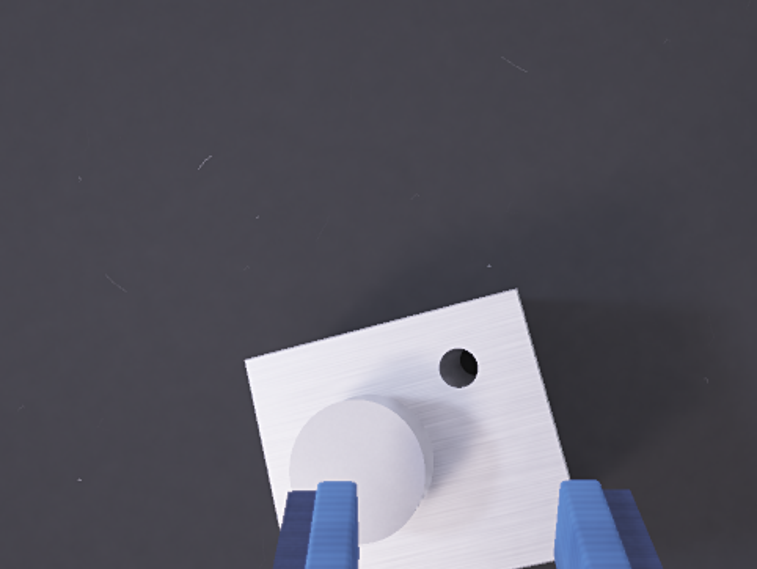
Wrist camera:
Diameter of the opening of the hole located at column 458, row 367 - 11 millimetres
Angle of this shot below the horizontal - 78 deg
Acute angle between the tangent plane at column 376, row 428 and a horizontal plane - 0 deg
